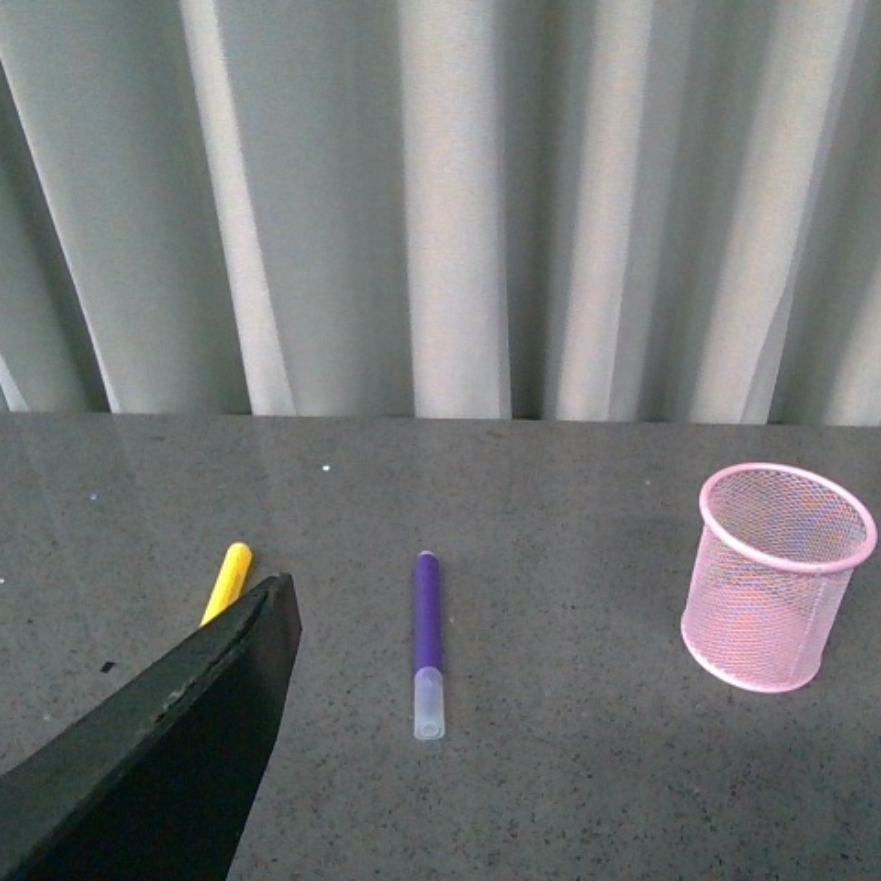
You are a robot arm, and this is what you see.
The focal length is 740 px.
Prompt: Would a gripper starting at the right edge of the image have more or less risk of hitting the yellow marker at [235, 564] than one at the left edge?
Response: less

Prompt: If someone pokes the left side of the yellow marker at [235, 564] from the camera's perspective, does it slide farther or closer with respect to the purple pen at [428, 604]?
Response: closer

